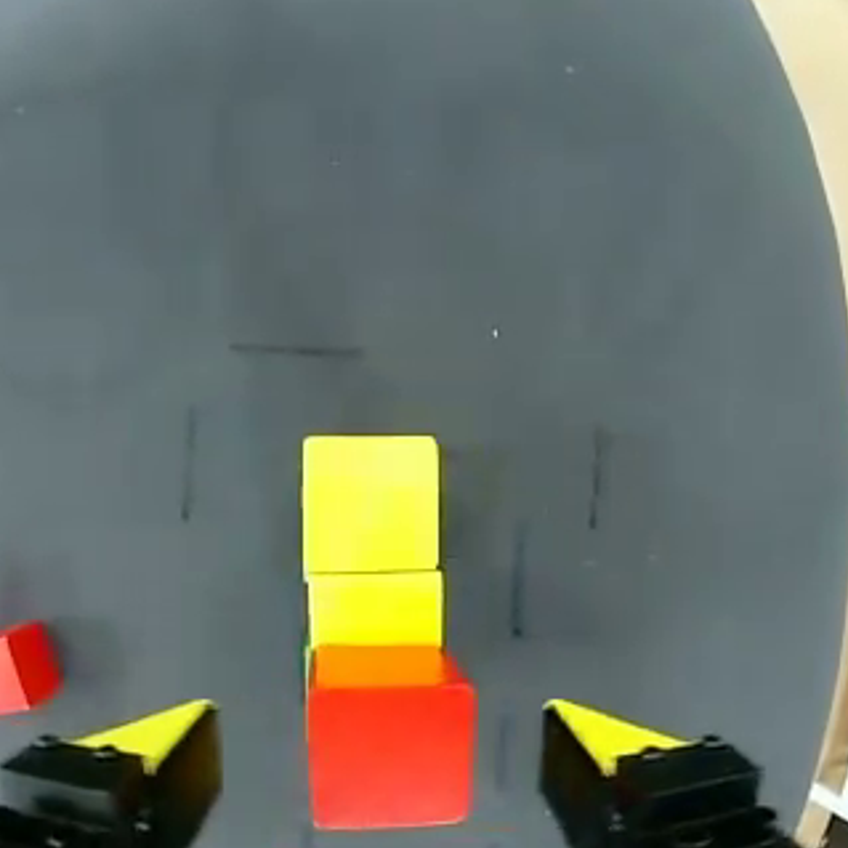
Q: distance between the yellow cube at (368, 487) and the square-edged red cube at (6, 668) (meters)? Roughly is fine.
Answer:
About 0.16 m
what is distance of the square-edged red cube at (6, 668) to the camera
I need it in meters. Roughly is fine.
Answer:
About 0.17 m
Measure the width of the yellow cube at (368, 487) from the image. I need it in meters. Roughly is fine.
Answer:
About 0.03 m
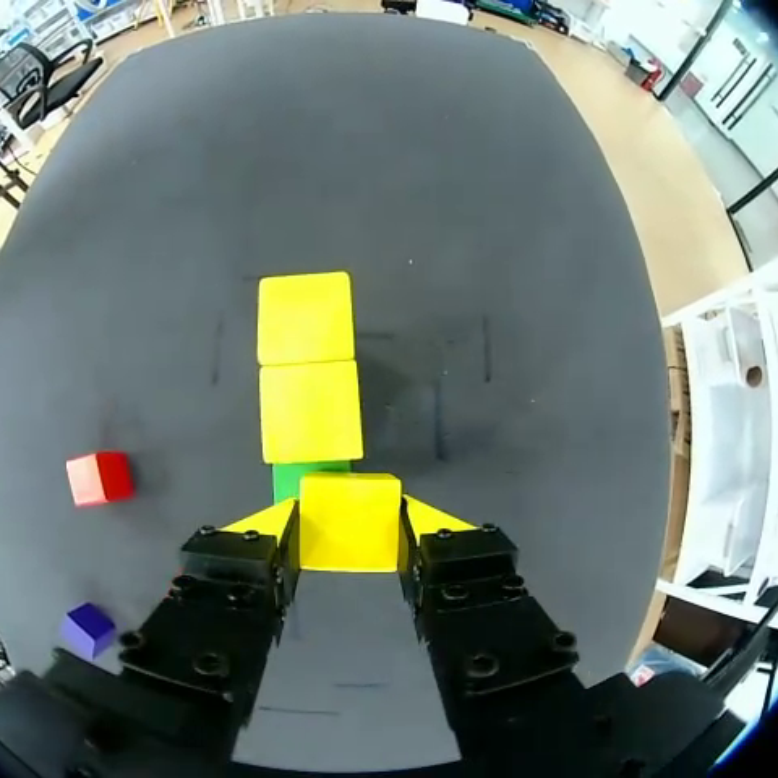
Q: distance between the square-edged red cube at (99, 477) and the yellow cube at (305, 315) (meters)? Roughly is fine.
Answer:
About 0.16 m
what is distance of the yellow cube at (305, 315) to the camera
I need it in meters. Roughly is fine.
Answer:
About 0.11 m
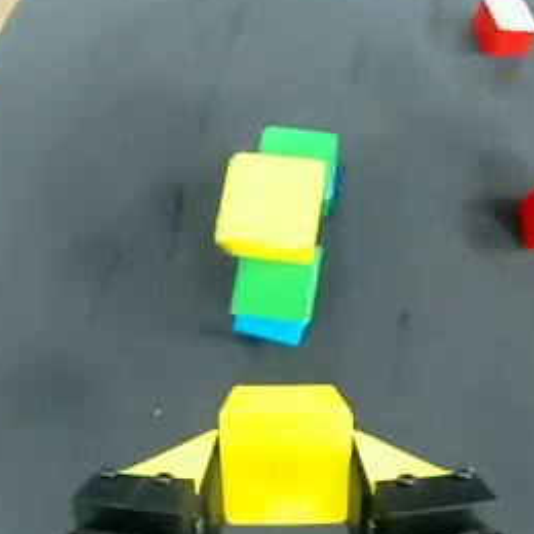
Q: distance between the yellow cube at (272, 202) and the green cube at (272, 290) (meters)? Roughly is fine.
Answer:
About 0.04 m
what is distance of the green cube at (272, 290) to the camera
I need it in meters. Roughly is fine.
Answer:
About 0.16 m
